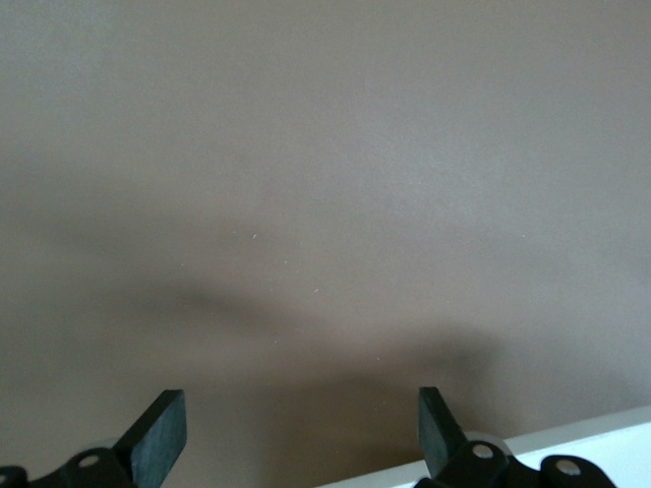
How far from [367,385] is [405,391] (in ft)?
0.11

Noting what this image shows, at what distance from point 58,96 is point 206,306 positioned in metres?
0.18

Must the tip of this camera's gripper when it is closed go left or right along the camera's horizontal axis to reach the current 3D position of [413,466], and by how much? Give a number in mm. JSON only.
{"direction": "right", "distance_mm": 57}

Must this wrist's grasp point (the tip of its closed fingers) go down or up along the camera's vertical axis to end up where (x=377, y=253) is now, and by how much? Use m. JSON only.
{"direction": "up", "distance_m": 0.058}

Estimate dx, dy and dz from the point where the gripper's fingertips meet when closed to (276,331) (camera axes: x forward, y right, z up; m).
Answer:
(0.152, -0.032, -0.005)

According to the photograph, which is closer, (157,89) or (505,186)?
(157,89)

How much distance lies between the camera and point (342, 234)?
0.31 meters

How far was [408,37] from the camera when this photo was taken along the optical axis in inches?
11.51

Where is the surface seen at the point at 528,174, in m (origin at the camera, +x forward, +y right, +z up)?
(0.318, 0.162, 0.060)

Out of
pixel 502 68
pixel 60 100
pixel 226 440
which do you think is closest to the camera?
pixel 60 100

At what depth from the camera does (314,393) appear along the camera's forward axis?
1.077ft

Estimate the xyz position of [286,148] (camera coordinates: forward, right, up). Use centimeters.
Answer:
(29.6, -3.2, 7.5)

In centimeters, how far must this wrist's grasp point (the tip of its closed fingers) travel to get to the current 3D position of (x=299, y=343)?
15.7

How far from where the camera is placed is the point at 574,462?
9.7 cm

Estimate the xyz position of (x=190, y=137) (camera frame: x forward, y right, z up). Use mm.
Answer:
(287, -101, 81)

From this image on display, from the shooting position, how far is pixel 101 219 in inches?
11.40

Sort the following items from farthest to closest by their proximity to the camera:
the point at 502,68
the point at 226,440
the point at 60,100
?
1. the point at 226,440
2. the point at 502,68
3. the point at 60,100

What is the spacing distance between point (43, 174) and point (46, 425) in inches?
7.73

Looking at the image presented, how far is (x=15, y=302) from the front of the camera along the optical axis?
0.29 m

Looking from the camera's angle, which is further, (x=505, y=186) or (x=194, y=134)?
(x=505, y=186)

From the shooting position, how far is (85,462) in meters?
0.10

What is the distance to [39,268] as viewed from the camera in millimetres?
291

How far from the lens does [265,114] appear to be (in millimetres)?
290

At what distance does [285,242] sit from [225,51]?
0.475 feet

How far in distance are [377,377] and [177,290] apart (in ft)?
0.58

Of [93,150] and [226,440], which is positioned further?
[226,440]

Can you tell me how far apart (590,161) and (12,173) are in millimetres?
444
